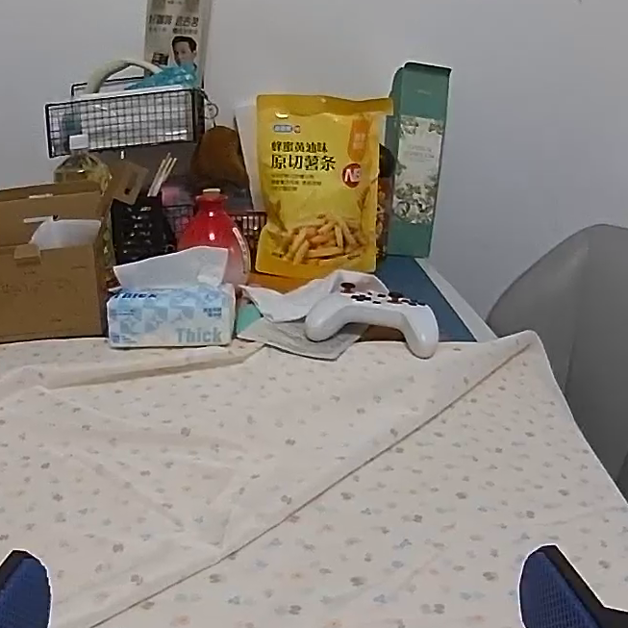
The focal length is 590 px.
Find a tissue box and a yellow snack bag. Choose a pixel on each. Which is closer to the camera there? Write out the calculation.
Tissue box: pixel (183, 313), depth ≈ 62.2 cm
Yellow snack bag: pixel (316, 143), depth ≈ 81.0 cm
Depths: 62.2 < 81.0
Answer: tissue box
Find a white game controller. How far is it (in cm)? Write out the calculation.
Pixel: (342, 309)
Edges: (310, 309), (438, 330)
Size in pixels = √((438 − 310)² + (330 − 309)²) = 130 px
Physical size ≈ 14.6 cm
Depth = focal length × physical size / size in pixels = 590 × 14.6 / 130 = 66.3 cm
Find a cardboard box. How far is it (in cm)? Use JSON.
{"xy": [33, 291], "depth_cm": 63.8}
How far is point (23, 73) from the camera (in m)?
0.92
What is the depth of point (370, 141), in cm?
81.1
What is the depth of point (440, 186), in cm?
103.5
